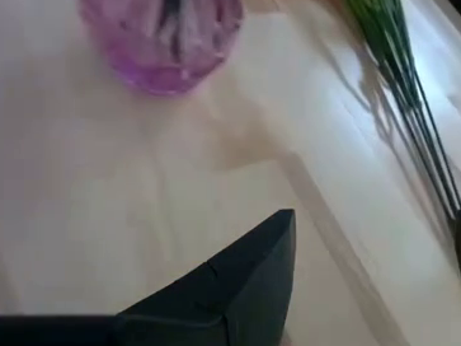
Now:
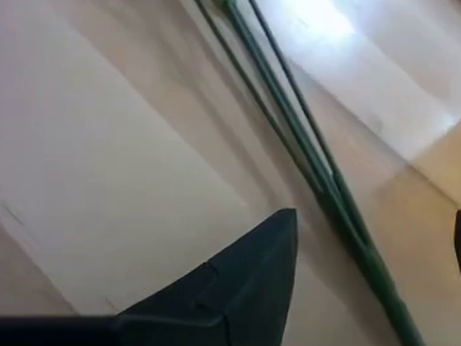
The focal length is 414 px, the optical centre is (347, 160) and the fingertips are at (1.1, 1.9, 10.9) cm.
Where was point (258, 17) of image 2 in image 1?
[428, 113]
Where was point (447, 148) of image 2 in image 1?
out of view
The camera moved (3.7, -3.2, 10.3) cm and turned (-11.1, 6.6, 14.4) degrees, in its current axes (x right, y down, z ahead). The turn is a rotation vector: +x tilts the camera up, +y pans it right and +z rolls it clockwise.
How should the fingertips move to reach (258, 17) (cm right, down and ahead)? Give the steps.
Match in image 1: (428, 113)
Lens distortion: small
Corrected for the turn = (428, 113) rotated by (11.1, -6.6, -14.4) degrees = (357, 17)
Shift in x = 357 − 258 = 99 px
Pixels from centre = 357 − 347 = 10 px
Depth = (focal length × move right − pixels from centre × move ahead) ÷ shift = (414 × 3.7 − 10 × 10.3) ÷ 99 = (1531.8 − 103) ÷ 99 = 1428.8 ÷ 99 = 14.4 cm
Right of the camera = (x − centre x) × depth ÷ focal length = (258 − 347) × 14.4 ÷ 414 = -3.1 cm
Down from the camera = (y − centre y) × depth ÷ focal length = (17 − 160) × 14.4 ÷ 414 = -5.0 cm
From the fingertips = (right, down, depth) − fingertips = (-3.1, -5.0, 14.4) − (1.1, 1.9, 10.9) = (-4.2, -6.9, 3.5) cm
If I closed now, would that point be between the fingertips? no
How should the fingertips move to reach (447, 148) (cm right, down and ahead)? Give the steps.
Match in image 1: out of view, so can't triangulate
Depth ≈ 15.1 cm
Right of the camera = (x − centre x) × depth ÷ focal length = (447 − 347) × 15.1 ÷ 414 = 3.6 cm
Down from the camera = (y − centre y) × depth ÷ focal length = (148 − 160) × 15.1 ÷ 414 = -0.4 cm
From the fingertips = (right, down, depth) − fingertips = (3.6, -0.4, 15.1) − (1.1, 1.9, 10.9) = (2.5, -2.3, 4.2) cm
If I closed now, would that point be between the fingertips? no
